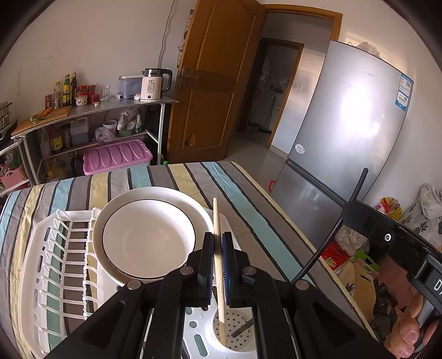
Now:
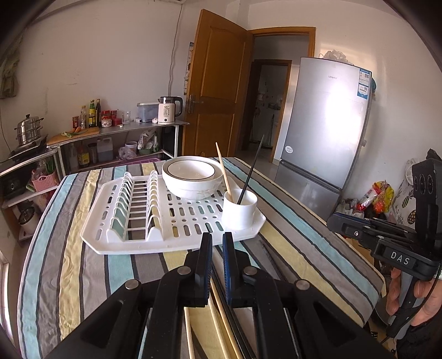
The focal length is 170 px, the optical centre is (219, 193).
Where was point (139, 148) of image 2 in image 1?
[119, 128]
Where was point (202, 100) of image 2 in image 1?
[197, 75]
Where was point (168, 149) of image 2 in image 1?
[152, 129]
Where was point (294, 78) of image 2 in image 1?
[305, 64]
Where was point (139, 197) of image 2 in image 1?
[75, 262]
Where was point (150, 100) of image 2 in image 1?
[134, 72]
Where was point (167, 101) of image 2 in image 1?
[153, 74]
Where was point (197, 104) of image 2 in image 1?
[190, 79]
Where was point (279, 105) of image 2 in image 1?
[282, 88]
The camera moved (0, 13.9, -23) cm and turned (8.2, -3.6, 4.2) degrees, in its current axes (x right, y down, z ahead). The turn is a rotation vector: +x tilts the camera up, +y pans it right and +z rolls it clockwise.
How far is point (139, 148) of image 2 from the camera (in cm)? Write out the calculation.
Match in image 1: (119, 128)
Lens distortion: too large to triangulate
Estimated depth ≈ 149.0 cm
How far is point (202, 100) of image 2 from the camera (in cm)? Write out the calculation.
Match in image 1: (197, 75)
Lens distortion: too large to triangulate
Estimated depth ≈ 147.1 cm
